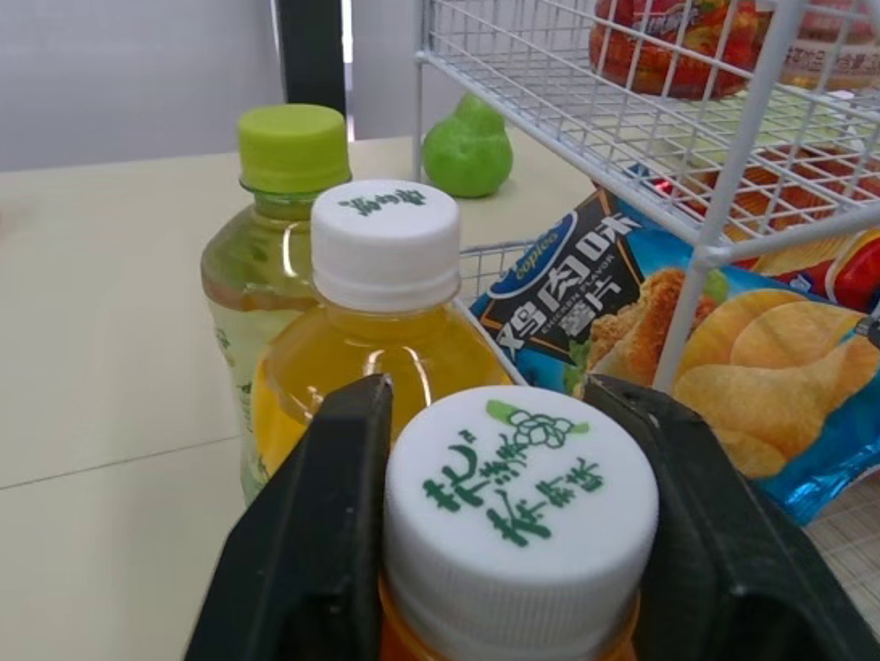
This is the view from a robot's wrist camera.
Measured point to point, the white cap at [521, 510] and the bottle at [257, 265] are 12.5 cm apart.
